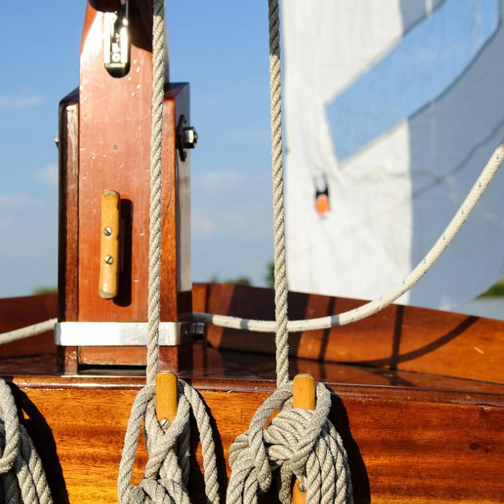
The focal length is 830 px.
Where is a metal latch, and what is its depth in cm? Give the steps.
Pixel: (116, 43)
Opposite edges: (116, 77), (127, 0)
Apparent span = √((127 - 116)² + (77 - 0)²) = 78 px
Real span ≈ 7.7 cm
Distance = focal length × real span / apparent span = 830 × 7.7 / 78 = 81.9 cm
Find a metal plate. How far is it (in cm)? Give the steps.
Pixel: (124, 333)
Opposite edges: (53, 335), (203, 333)
Apparent span = √((203 - 53)² + (335 - 333)²) = 150 px
Real span ≈ 15.0 cm
Distance = focal length × real span / apparent span = 830 × 15.0 / 150 = 83.0 cm
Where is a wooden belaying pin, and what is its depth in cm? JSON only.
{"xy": [299, 491], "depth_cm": 66.7}
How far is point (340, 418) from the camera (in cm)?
69.4
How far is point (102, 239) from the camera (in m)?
0.818
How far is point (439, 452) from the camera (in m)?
0.689
